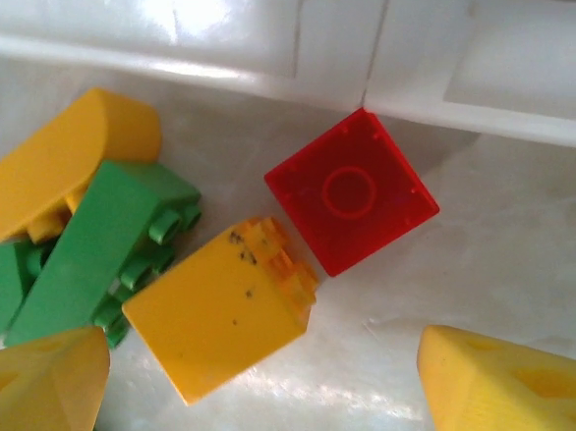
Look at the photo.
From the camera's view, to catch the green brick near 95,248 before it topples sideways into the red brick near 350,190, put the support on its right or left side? Right.
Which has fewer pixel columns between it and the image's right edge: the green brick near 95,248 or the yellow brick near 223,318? The yellow brick.
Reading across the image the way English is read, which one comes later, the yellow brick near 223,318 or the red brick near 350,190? The red brick.
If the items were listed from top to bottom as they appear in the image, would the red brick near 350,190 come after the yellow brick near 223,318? No.
